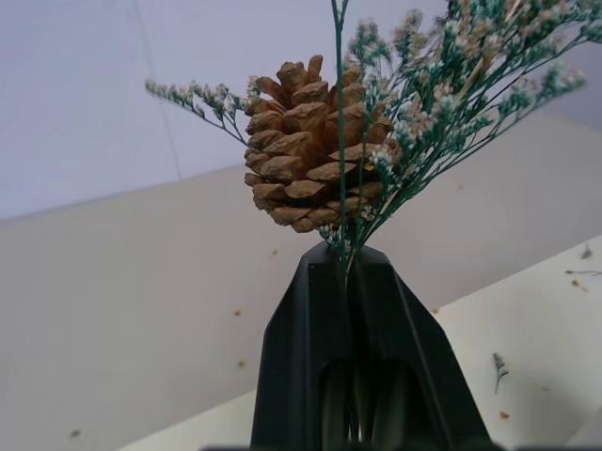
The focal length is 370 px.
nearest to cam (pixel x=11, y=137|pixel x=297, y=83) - pixel x=297, y=83
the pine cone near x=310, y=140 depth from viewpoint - 0.093 metres
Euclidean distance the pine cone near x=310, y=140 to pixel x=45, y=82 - 0.490 metres
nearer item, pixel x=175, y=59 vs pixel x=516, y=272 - pixel x=516, y=272
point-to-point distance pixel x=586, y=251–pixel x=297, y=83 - 0.487 metres
